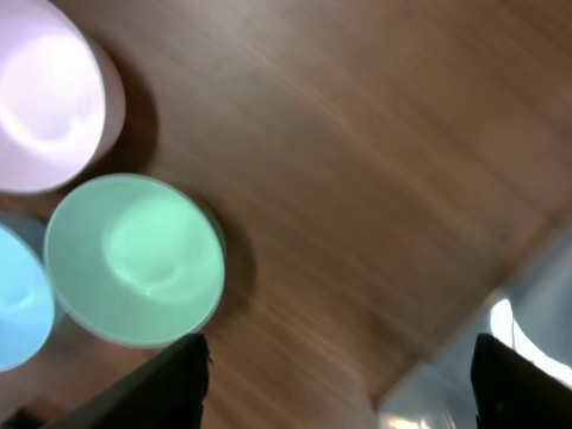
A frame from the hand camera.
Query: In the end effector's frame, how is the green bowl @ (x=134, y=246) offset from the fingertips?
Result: Left 15.9 cm, down 7.8 cm, forward 18.3 cm.
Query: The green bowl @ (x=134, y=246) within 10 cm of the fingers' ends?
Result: No.
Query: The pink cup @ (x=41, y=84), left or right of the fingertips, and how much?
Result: Left 20.8 cm.
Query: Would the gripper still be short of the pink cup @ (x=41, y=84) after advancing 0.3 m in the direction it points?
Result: No.
